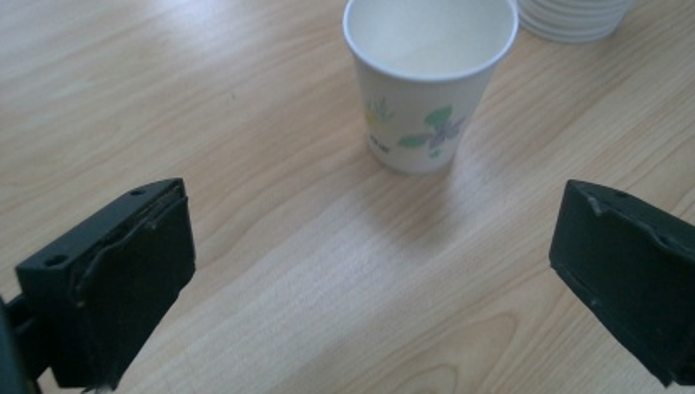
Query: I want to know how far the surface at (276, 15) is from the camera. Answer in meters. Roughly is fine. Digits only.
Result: 0.28
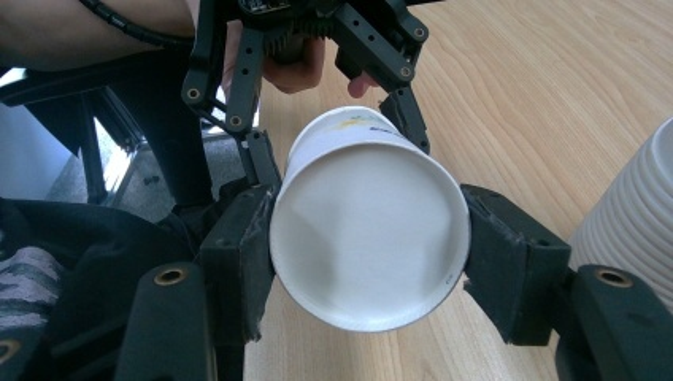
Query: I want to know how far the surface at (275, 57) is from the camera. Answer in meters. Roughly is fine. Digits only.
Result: 0.19
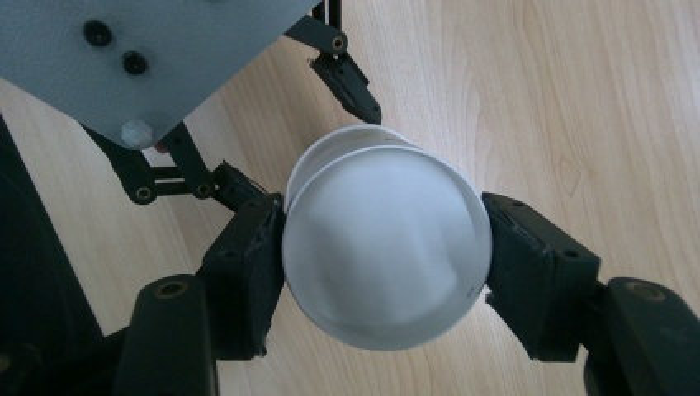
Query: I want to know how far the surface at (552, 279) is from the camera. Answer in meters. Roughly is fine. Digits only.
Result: 0.07
